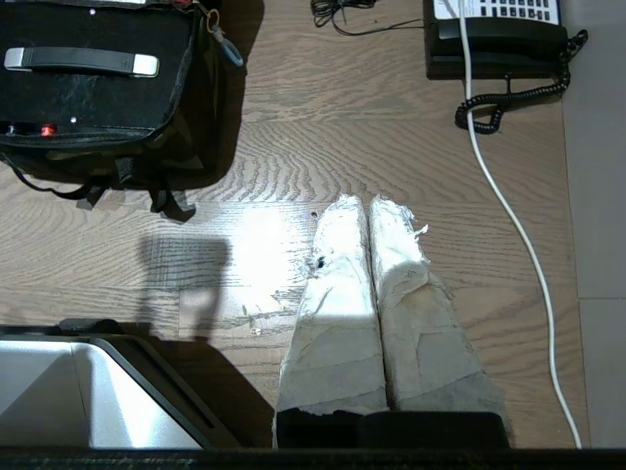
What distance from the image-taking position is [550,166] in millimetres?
643

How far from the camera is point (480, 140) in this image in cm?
65.7

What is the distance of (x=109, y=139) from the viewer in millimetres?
506

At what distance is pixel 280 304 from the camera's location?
25.21 inches

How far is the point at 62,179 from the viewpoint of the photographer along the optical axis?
2.169ft

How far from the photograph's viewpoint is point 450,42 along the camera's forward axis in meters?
0.615

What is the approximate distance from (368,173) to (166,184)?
0.314 m

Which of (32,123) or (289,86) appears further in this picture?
(289,86)

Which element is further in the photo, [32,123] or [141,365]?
[32,123]

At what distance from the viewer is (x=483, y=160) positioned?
0.651 metres

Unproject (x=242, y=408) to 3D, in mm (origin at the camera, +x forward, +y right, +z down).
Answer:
(621, -103, 256)

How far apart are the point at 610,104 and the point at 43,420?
735mm

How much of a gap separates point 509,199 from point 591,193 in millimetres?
110

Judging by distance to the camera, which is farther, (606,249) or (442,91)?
(442,91)

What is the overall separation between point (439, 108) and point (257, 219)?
1.122 ft

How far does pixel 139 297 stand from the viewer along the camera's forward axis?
652 millimetres

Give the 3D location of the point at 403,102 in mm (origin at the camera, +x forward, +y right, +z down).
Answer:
(676, 147, -214)

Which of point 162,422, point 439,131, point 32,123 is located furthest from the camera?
point 439,131

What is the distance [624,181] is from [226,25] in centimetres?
64.0

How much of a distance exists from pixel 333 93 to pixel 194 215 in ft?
0.975

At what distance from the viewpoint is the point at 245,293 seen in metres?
0.645

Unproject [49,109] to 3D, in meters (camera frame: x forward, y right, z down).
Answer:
(0.544, -0.335, -0.160)

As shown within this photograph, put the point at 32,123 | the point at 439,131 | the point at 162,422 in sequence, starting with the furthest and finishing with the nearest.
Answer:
the point at 439,131 > the point at 32,123 > the point at 162,422
